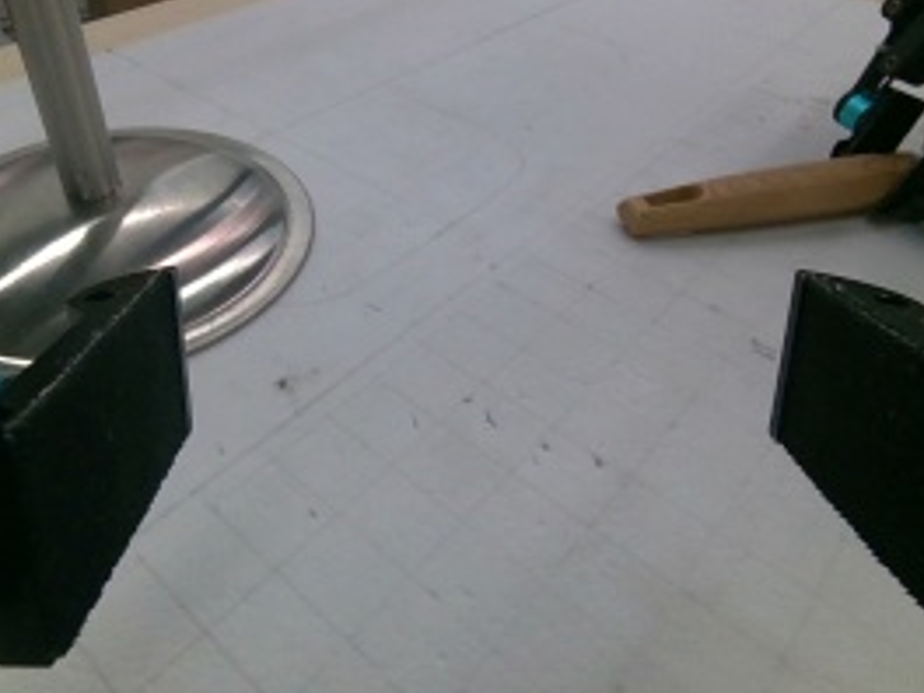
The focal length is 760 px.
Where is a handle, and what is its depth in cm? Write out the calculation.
Location: (834, 187)
Endpoints: (622, 219), (906, 176)
Size in the image = sqrt((906 - 622)**2 + (219 - 176)**2) = 287 px
True size ~ 11.4 cm
Distance from the camera = focal length * true size / size in the image = 760 * 11.4 / 287 = 30.2 cm
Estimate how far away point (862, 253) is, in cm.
28.6
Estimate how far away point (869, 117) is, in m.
0.306
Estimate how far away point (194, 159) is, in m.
0.305
